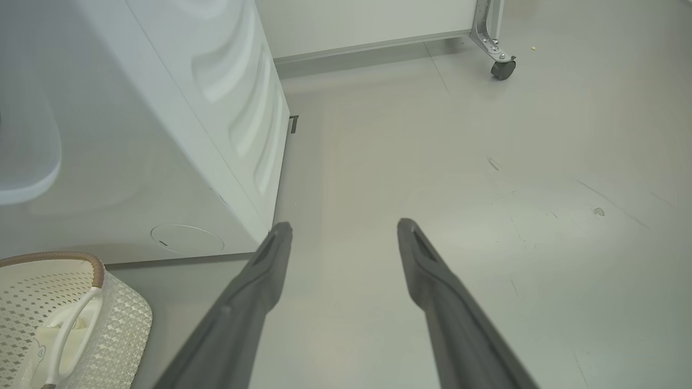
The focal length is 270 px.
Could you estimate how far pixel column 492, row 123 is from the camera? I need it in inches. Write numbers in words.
Twenty-five inches
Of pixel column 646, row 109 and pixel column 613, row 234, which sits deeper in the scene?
Pixel column 646, row 109
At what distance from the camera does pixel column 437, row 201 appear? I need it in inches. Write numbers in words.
Twenty-one inches
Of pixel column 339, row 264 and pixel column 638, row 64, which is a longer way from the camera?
Pixel column 638, row 64
